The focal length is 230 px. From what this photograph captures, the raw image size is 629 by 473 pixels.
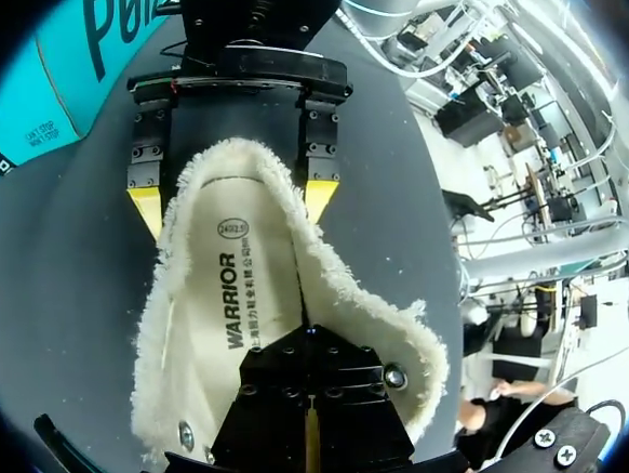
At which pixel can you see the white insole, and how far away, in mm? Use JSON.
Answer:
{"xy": [233, 294], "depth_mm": 112}

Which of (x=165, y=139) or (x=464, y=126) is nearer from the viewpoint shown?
(x=165, y=139)

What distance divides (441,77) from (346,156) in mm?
2054

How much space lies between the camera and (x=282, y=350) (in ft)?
0.27

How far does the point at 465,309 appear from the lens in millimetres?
863

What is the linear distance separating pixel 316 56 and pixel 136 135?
0.11m

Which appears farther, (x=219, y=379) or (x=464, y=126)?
(x=464, y=126)

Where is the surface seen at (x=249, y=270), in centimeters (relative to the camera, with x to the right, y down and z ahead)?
(-3.5, 1.8, 11.9)

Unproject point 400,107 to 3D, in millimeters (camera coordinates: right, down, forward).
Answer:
(123, -185, 274)

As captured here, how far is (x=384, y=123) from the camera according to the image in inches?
9.51

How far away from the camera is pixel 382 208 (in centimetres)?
20.3

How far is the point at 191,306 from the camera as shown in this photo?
102 mm

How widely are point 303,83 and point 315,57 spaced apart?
0.02 meters

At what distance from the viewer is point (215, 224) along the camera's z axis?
0.12 meters

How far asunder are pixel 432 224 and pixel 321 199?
0.16 meters

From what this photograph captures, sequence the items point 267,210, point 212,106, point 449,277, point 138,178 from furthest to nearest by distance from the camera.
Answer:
point 449,277, point 212,106, point 267,210, point 138,178

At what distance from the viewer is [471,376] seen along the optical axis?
1290 millimetres

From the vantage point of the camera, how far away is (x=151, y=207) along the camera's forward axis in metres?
0.09
